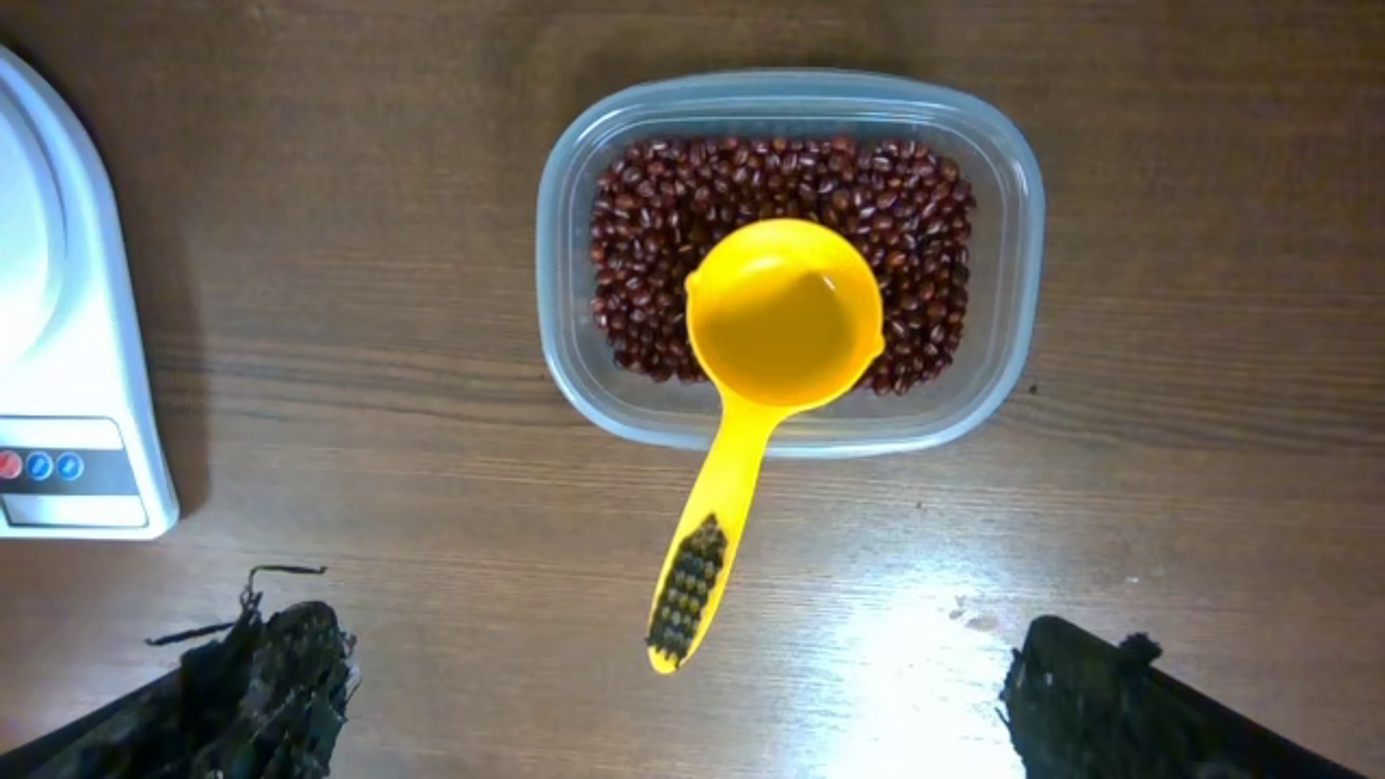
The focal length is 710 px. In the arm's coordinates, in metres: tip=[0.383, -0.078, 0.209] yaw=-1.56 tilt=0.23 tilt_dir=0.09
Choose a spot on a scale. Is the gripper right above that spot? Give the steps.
Scale: pixel (83, 468)
Going straight down, the gripper lands at: (698, 386)
Error right in the image: about -0.274 m
Error up in the image: about -0.043 m
Image right, in the arm's axes = (cos(yaw), sin(yaw)) = (cos(-1.56), sin(-1.56)) = (0.011, -1.000)
Image up, in the arm's axes = (-sin(yaw), cos(yaw)) = (1.000, 0.011)
Move = error right * image right + error up * image up = -0.274 * (0.011, -1.000) + (-0.043) * (1.000, 0.011) = (-0.046, 0.274) m
Goal = tip + move = (0.383, -0.078) + (-0.046, 0.274) = (0.337, 0.196) m
Length of the move = sqrt((-0.046)^2 + 0.274^2) = 0.278 m
Lined up (within 0.02 m)? 0.278 >= 0.02, so no
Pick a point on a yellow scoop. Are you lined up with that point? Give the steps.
Yellow scoop: pixel (786, 314)
Going straight down, the gripper lands at: (698, 386)
Error right in the image: about 0.030 m
Error up in the image: about 0.031 m
Image right, in the arm's axes = (cos(yaw), sin(yaw)) = (cos(-1.56), sin(-1.56)) = (0.011, -1.000)
Image up, in the arm's axes = (-sin(yaw), cos(yaw)) = (1.000, 0.011)
Move = error right * image right + error up * image up = 0.030 * (0.011, -1.000) + 0.031 * (1.000, 0.011) = (0.031, -0.030) m
Goal = tip + move = (0.383, -0.078) + (0.031, -0.030) = (0.414, -0.108) m
Length of the move = sqrt(0.031^2 + (-0.030)^2) = 0.043 m
Lined up (within 0.02 m)? 0.043 >= 0.02, so no
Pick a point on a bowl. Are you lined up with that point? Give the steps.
Bowl: pixel (801, 104)
Going straight down, the gripper lands at: (698, 386)
Error right in the image: about 0.032 m
Error up in the image: about 0.097 m
Image right, in the arm's axes = (cos(yaw), sin(yaw)) = (cos(-1.56), sin(-1.56)) = (0.011, -1.000)
Image up, in the arm's axes = (-sin(yaw), cos(yaw)) = (1.000, 0.011)
Move = error right * image right + error up * image up = 0.032 * (0.011, -1.000) + 0.097 * (1.000, 0.011) = (0.097, -0.031) m
Goal = tip + move = (0.383, -0.078) + (0.097, -0.031) = (0.480, -0.109) m
Length of the move = sqrt(0.097^2 + (-0.031)^2) = 0.102 m
Lined up (within 0.02 m)? 0.102 >= 0.02, so no
